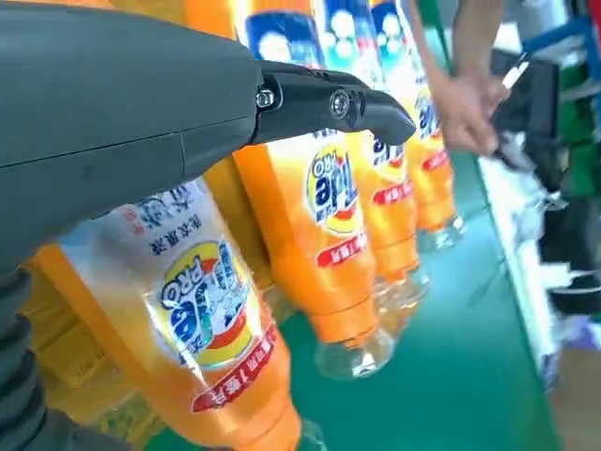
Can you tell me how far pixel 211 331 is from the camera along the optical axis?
193mm

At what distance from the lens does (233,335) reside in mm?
200

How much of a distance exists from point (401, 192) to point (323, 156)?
0.312 feet

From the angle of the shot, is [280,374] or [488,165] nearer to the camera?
[280,374]

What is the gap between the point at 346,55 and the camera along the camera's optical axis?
12.12 inches

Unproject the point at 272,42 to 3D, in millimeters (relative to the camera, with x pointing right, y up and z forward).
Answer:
(-17, 112, 247)

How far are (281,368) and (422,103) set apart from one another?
266mm

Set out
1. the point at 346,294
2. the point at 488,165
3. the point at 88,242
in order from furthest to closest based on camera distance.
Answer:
1. the point at 488,165
2. the point at 346,294
3. the point at 88,242

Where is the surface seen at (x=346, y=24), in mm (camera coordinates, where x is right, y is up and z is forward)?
(36, 154, 309)

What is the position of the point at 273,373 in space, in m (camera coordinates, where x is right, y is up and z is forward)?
(-0.015, -0.080, 0.218)

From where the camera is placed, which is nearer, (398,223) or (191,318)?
(191,318)

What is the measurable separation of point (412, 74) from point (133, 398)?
1.093 feet

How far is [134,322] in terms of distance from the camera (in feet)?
0.584

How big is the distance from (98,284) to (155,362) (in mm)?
44

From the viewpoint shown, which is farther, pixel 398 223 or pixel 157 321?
pixel 398 223

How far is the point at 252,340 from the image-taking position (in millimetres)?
208

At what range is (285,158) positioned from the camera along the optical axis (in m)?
0.245

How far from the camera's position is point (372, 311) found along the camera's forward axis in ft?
0.951

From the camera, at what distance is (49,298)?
0.652ft

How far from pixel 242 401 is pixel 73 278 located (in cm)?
10.0

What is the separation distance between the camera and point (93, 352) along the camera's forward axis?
0.690 ft

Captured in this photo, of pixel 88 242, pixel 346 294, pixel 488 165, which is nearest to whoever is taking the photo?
pixel 88 242
